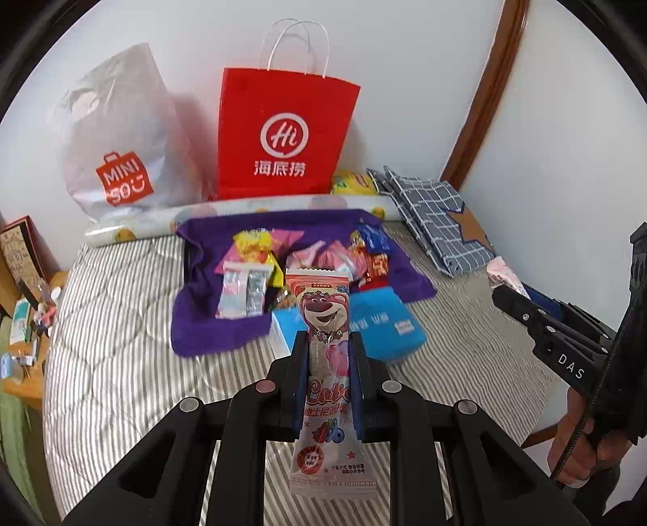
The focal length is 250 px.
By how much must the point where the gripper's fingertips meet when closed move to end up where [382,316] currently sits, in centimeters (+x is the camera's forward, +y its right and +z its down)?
(13.6, 5.9, 1.0)

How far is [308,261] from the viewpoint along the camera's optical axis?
31.3 cm

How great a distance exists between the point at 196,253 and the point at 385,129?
0.528 meters

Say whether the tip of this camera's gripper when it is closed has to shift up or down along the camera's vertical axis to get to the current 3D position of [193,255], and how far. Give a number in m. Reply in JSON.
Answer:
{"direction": "up", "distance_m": 0.064}

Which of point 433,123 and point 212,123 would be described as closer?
point 212,123

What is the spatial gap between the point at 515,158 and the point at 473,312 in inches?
19.14

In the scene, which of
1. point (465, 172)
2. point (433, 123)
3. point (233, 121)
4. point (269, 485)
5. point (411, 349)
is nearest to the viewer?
point (269, 485)

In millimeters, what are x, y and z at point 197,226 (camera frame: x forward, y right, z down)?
(353, -208, -79)

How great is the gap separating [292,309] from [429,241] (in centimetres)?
34.8

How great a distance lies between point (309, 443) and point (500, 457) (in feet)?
0.232

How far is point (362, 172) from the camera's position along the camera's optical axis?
2.054 ft

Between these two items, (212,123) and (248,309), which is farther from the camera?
(212,123)

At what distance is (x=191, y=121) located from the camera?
36.7cm

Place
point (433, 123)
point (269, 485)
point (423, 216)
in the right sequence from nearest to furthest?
point (269, 485) → point (423, 216) → point (433, 123)

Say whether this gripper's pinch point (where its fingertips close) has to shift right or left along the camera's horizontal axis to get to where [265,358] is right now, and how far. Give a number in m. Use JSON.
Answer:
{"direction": "left", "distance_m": 0.070}

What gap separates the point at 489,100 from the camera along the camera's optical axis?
48.7cm

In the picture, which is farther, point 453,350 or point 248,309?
point 453,350

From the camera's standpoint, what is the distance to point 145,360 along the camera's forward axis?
0.709ft

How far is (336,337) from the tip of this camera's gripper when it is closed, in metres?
0.015

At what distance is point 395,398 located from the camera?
69mm

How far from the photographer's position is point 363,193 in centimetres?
54.8

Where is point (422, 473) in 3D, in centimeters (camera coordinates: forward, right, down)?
(4.0, 2.1, 4.5)

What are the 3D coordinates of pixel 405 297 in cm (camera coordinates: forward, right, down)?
(36.6, 11.7, 3.4)

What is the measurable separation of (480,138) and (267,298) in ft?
2.503

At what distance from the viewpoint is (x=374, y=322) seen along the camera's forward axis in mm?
259

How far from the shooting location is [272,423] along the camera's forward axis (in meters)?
0.062

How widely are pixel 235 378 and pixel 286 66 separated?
1.738 ft
